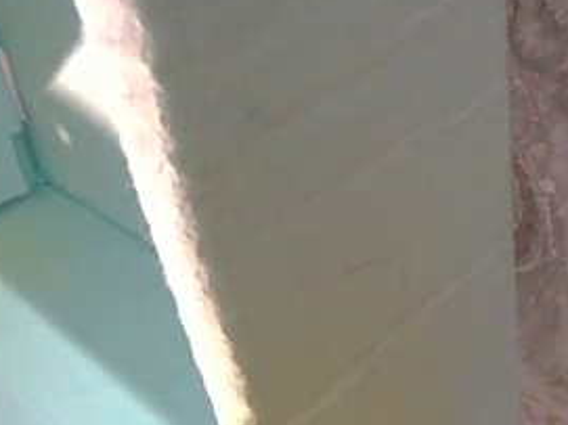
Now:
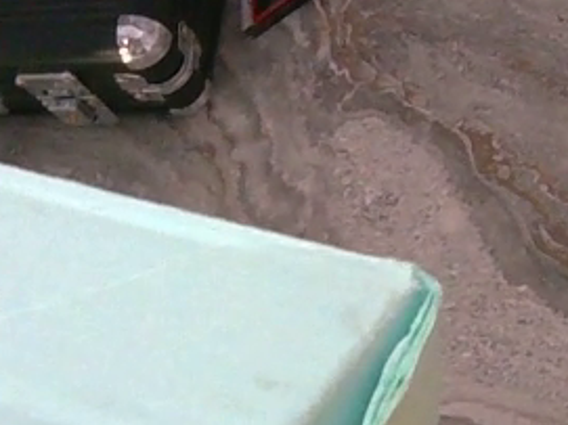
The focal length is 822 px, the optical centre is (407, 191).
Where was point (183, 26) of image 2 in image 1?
out of view
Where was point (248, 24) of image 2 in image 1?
out of view
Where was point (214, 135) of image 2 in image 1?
out of view
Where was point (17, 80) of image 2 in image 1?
out of view
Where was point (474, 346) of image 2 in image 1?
out of view
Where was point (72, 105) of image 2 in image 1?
out of view
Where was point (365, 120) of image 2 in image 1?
out of view
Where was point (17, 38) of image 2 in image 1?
out of view
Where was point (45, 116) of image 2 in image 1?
out of view
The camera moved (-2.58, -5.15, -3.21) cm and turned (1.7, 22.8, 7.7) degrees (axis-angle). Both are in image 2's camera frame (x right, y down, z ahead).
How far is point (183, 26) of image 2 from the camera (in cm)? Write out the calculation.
Match in image 1: out of view, so can't triangulate
Depth ≈ 32.8 cm
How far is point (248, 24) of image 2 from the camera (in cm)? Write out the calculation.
Match in image 1: out of view, so can't triangulate
Depth ≈ 36.8 cm
